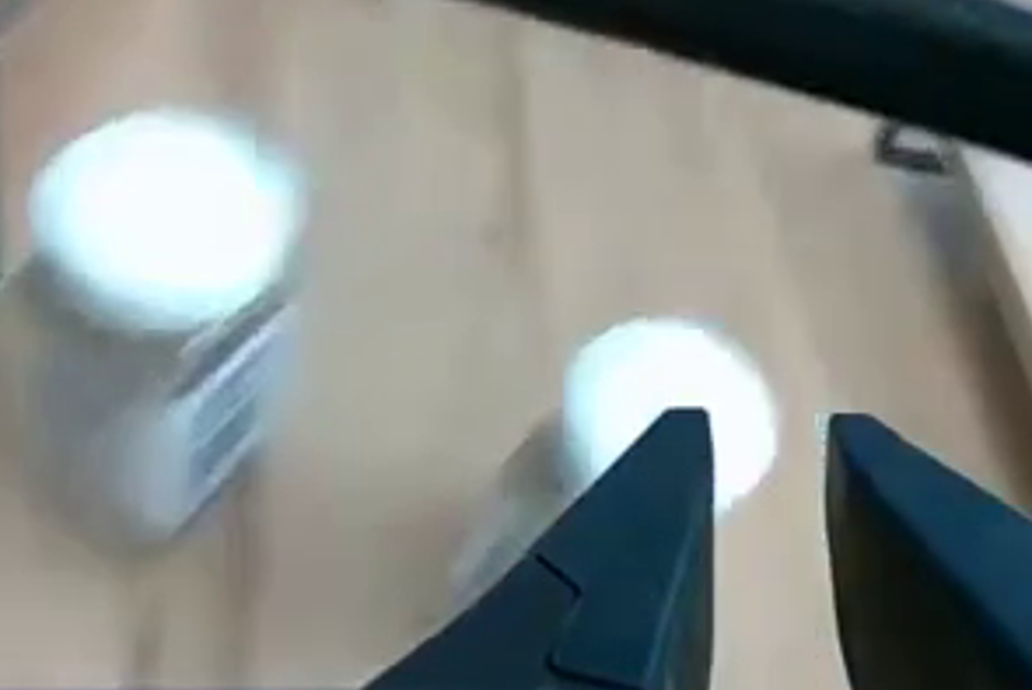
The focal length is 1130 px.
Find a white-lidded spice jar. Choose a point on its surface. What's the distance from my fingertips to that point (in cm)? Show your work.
Where the fingertips would meet: pixel (773, 457), depth ≈ 10.9 cm
White-lidded spice jar: pixel (169, 201), depth ≈ 22.0 cm
Forward = object depth - fingertip depth = 22.0 - 10.9 = 11.1 cm
Right of the fingertips ≈ -10.7 cm
Down from the fingertips ≈ -3.1 cm
Straight-line distance = √(forward² + right² + down²) = √(11.1² + (-10.7)² + (-3.1)²) = 15.7 cm
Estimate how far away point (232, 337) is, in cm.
23.5
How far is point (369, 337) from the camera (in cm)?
34.4
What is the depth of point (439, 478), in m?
0.325
